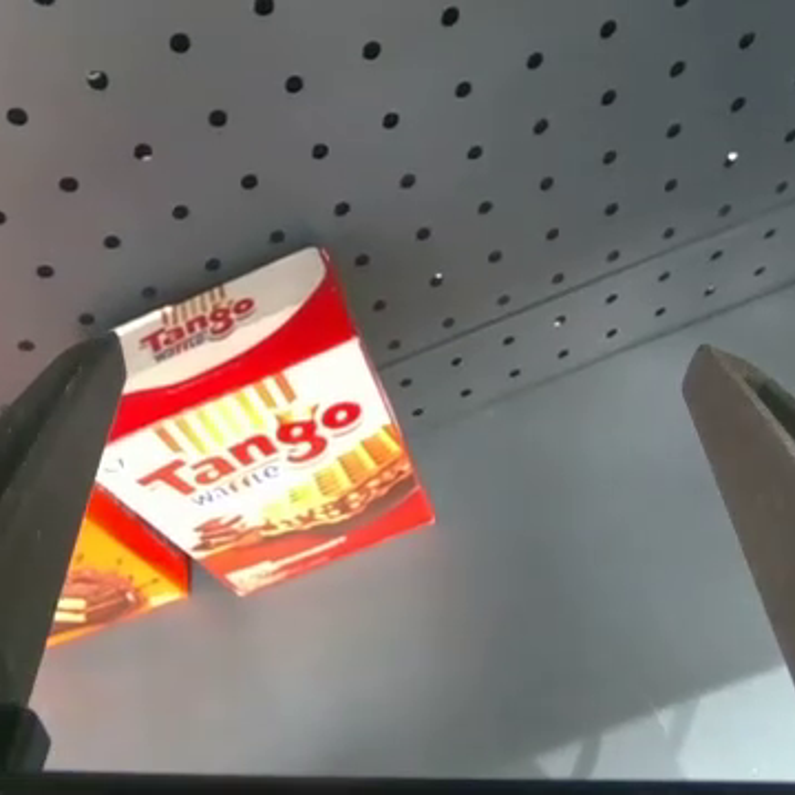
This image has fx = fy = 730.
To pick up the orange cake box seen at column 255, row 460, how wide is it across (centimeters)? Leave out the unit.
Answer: 9.7
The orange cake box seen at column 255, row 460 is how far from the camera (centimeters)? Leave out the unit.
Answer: 25.2
